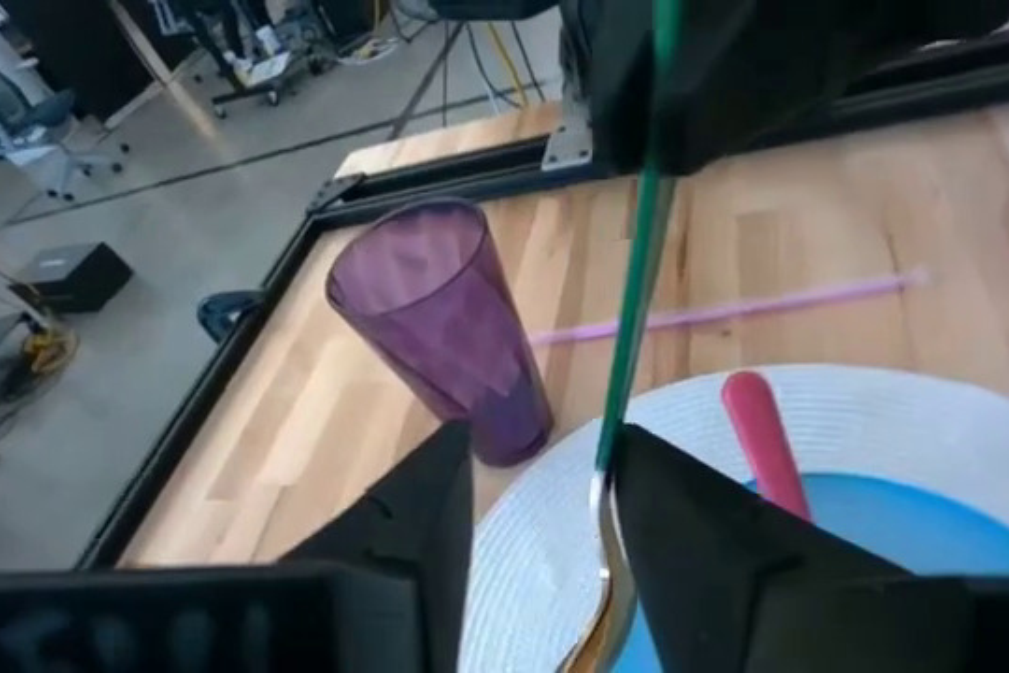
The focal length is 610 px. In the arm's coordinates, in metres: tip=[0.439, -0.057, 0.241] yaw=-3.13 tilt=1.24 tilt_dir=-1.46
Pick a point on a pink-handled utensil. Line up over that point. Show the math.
Pink-handled utensil: at (763, 445)
Going straight down, the gripper lands: below the picture
Gap right in the picture: about 0.063 m
Gap up in the picture: about 0.087 m
Picture right, in the arm's axes = (cos(yaw), sin(yaw)) = (cos(-3.13), sin(-3.13)) = (-1.000, -0.012)
Picture up, in the arm's axes = (-sin(yaw), cos(yaw)) = (0.012, -1.000)
Move = gap right * picture right + gap up * picture up = 0.063 * (-1.000, -0.012) + 0.087 * (0.012, -1.000) = (-0.062, -0.088) m
New position = tip + move = (0.439, -0.057) + (-0.062, -0.088) = (0.377, -0.145) m
Length of the move = sqrt((-0.062)^2 + (-0.088)^2) = 0.108 m
Already lined up (within 0.02 m)? 0.108 >= 0.02, so no
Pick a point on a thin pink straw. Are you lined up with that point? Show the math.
Thin pink straw: at (731, 311)
Going straight down, the gripper lands: below the picture
Gap right in the picture: about 0.095 m
Gap up in the picture: about 0.253 m
Picture right, in the arm's axes = (cos(yaw), sin(yaw)) = (cos(-3.13), sin(-3.13)) = (-1.000, -0.012)
Picture up, in the arm's axes = (-sin(yaw), cos(yaw)) = (0.012, -1.000)
Move = gap right * picture right + gap up * picture up = 0.095 * (-1.000, -0.012) + 0.253 * (0.012, -1.000) = (-0.092, -0.254) m
New position = tip + move = (0.439, -0.057) + (-0.092, -0.254) = (0.347, -0.311) m
Length of the move = sqrt((-0.092)^2 + (-0.254)^2) = 0.270 m
Lined up (within 0.02 m)? 0.270 >= 0.02, so no
